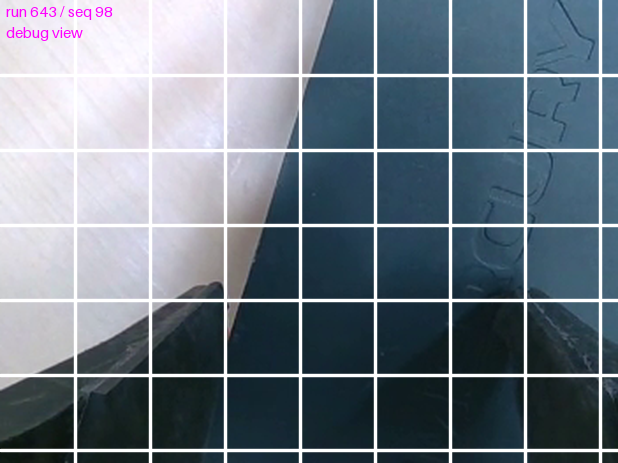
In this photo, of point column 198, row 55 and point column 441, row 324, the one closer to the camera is point column 441, row 324.
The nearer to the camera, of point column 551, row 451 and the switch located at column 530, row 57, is point column 551, row 451.
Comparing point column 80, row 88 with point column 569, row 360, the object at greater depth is point column 80, row 88.
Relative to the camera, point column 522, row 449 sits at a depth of 5.7 inches.
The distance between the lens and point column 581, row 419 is 3.7 inches.
